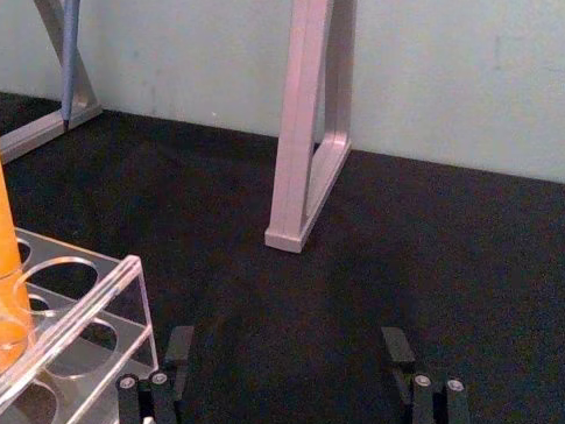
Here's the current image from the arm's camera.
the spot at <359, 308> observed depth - 0.267 m
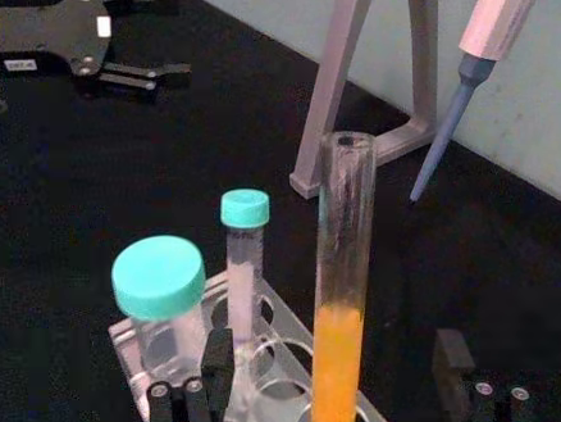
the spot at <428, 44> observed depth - 0.405 m
